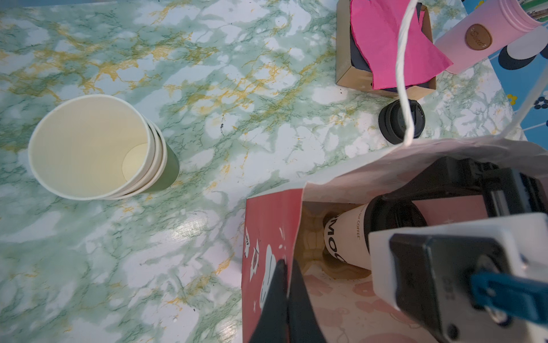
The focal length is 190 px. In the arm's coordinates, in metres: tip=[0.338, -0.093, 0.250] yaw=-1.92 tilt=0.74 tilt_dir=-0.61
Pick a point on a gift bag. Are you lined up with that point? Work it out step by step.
Gift bag: pixel (288, 215)
Going straight down, the gripper lands at: (275, 259)
Offset right in the image ≈ -0.002 m
Offset up in the image ≈ 0.025 m
Image right, in the arm's axes = (cos(yaw), sin(yaw)) = (cos(-1.92), sin(-1.92)) = (-0.342, -0.940)
Image up, in the arm's axes = (-sin(yaw), cos(yaw)) = (0.940, -0.342)
Move = offset right · image right + offset up · image up = -0.002 · (-0.342, -0.940) + 0.025 · (0.940, -0.342) = (0.024, -0.007) m
New position = tip + move = (0.338, -0.093) + (0.024, -0.007) = (0.362, -0.100) m
Distance to move = √(0.024² + (-0.007)²) = 0.025 m
Lined up (within 0.02 m)? 0.025 ≥ 0.02, so no
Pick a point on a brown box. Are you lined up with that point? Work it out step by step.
Brown box: pixel (352, 77)
Going straight down, the gripper lands at: (275, 259)
Offset right in the image ≈ 0.190 m
Offset up in the image ≈ 0.267 m
Image right, in the arm's axes = (cos(yaw), sin(yaw)) = (cos(-1.92), sin(-1.92)) = (-0.342, -0.940)
Image up, in the arm's axes = (-sin(yaw), cos(yaw)) = (0.940, -0.342)
Move = offset right · image right + offset up · image up = 0.190 · (-0.342, -0.940) + 0.267 · (0.940, -0.342) = (0.186, -0.270) m
New position = tip + move = (0.338, -0.093) + (0.186, -0.270) = (0.524, -0.363) m
Distance to move = √(0.186² + (-0.270)²) = 0.328 m
Lined up (within 0.02 m)? 0.328 ≥ 0.02, so no
